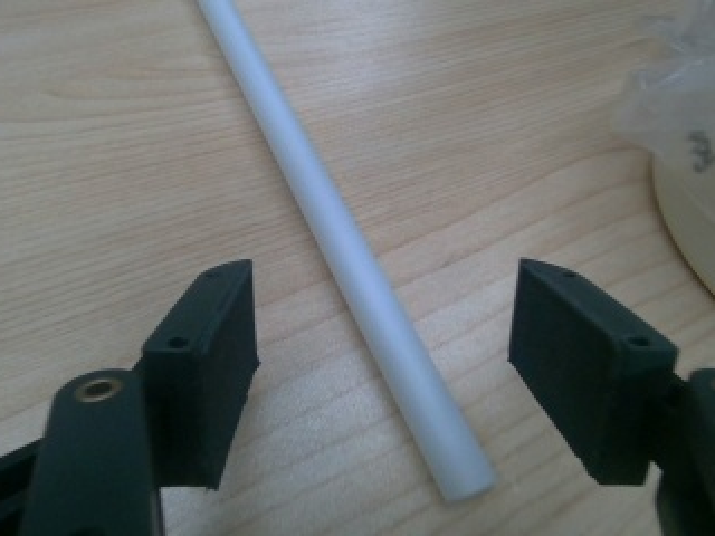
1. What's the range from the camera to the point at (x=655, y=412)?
Approximately 0.070 metres
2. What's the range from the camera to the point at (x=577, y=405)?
Approximately 0.079 metres
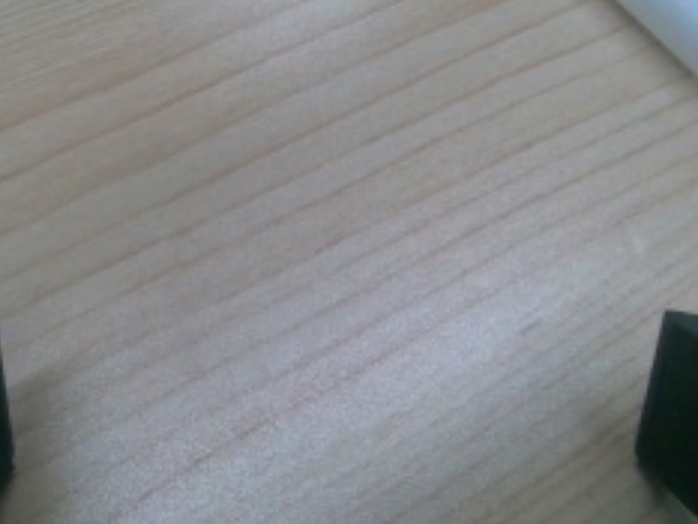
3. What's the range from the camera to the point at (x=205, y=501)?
Approximately 0.091 metres
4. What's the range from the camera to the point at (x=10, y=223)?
Approximately 0.108 metres
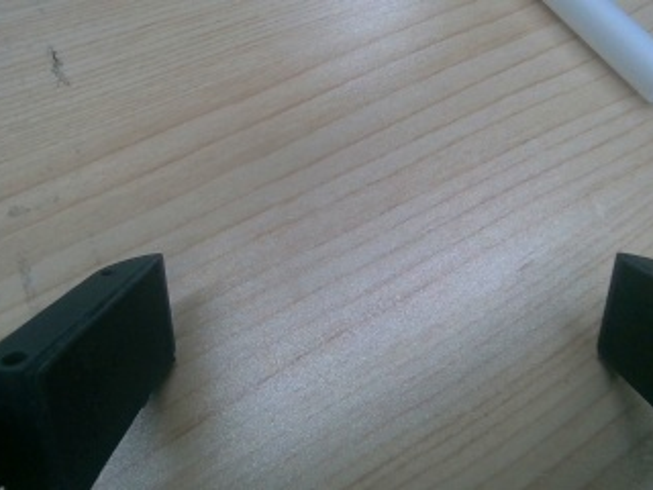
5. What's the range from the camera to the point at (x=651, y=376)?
Approximately 0.074 metres
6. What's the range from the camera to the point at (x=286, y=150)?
Approximately 0.121 metres
